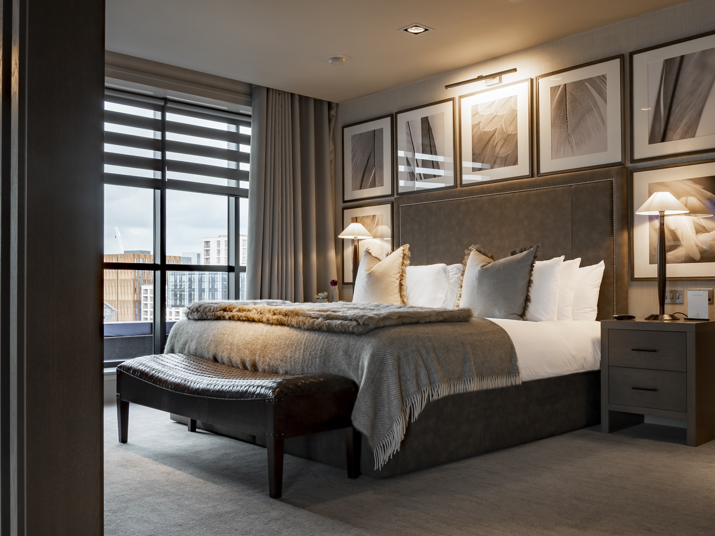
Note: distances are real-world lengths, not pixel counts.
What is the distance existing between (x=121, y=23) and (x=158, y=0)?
54cm

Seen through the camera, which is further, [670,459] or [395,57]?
[395,57]

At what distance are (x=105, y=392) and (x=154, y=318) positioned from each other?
716 mm

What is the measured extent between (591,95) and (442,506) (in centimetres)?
318

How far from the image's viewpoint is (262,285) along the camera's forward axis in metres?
6.27

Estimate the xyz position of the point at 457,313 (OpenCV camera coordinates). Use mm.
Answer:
(521, 238, 3529)

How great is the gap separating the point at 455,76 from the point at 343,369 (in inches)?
132

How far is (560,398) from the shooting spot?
3884mm

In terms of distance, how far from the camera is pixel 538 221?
4.84 metres

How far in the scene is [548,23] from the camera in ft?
15.0

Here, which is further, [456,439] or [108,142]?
[108,142]

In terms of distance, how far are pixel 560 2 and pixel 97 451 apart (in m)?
3.77

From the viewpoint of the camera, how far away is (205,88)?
19.8 ft

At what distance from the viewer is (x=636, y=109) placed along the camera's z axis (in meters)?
4.37

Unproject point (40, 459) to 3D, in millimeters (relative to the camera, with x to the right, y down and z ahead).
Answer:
(-748, 454, 1704)

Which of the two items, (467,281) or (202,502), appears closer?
(202,502)

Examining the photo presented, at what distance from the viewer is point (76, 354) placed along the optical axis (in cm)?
175

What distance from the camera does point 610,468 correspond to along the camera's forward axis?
3.16m

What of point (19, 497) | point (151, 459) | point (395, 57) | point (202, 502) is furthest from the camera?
point (395, 57)

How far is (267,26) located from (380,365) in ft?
9.42

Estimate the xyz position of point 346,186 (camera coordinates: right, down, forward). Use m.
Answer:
(-0.10, -0.79, 6.71)

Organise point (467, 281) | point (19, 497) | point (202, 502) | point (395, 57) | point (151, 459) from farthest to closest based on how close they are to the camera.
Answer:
point (395, 57) > point (467, 281) > point (151, 459) > point (202, 502) > point (19, 497)

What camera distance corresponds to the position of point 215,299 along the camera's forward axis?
20.4 feet
